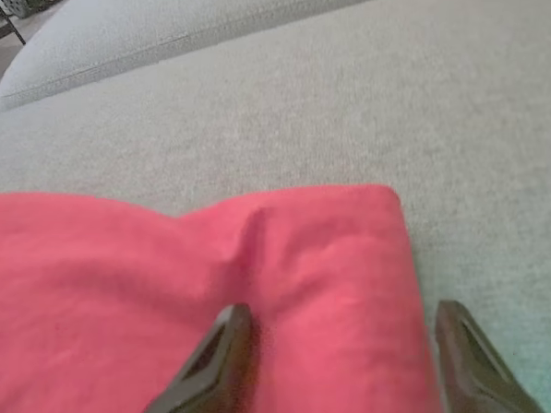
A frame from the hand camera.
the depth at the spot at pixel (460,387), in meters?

Around 0.077 m.

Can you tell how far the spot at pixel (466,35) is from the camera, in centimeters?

Around 22.3 cm.

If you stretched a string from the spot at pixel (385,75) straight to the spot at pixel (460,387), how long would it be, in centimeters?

Around 16.5 cm.

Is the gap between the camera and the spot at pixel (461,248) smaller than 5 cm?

No.

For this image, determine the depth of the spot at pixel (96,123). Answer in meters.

Around 0.286 m.

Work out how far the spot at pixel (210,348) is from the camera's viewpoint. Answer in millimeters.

Around 94 mm.

